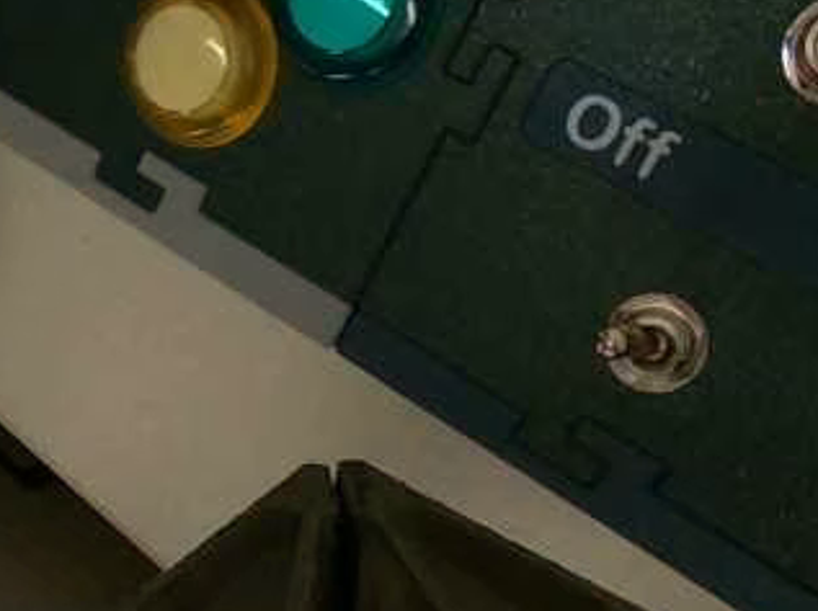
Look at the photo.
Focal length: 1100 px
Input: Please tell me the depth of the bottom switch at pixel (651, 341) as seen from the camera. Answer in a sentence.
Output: The distance between the lens and the bottom switch at pixel (651, 341) is 0.185 metres.
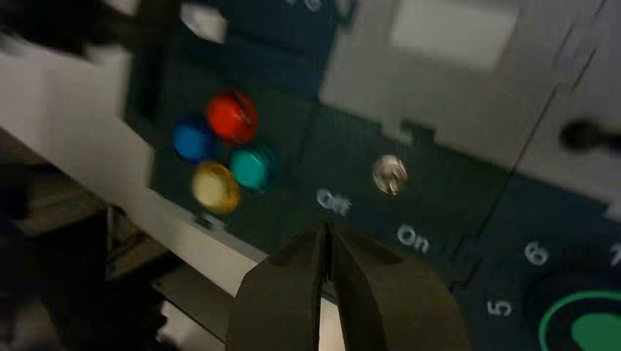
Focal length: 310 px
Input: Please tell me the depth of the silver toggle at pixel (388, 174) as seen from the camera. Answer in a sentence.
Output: The distance between the lens and the silver toggle at pixel (388, 174) is 0.162 metres.
